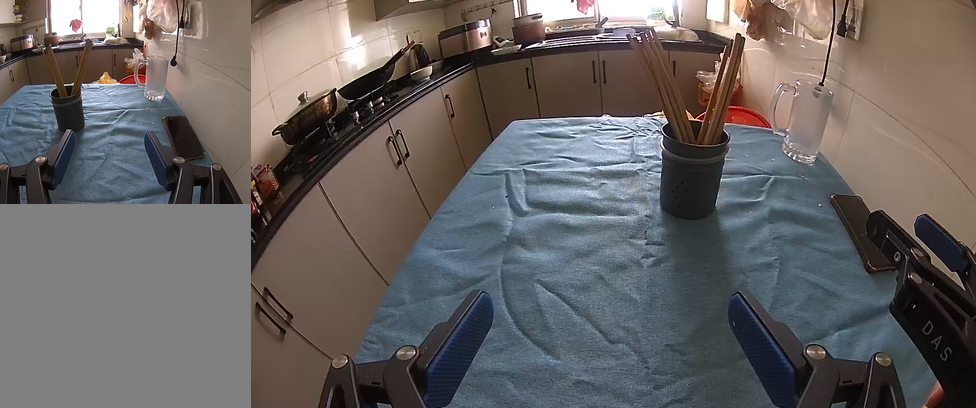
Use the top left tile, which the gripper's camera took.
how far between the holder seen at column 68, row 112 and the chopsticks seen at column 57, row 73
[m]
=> 0.106 metres.
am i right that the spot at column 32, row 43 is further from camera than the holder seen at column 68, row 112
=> Yep.
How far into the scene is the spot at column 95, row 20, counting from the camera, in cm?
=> 175.3 centimetres.
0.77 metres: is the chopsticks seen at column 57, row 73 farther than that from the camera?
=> Nope.
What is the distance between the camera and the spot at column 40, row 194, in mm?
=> 43 millimetres.
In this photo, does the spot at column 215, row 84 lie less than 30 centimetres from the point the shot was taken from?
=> Nope.
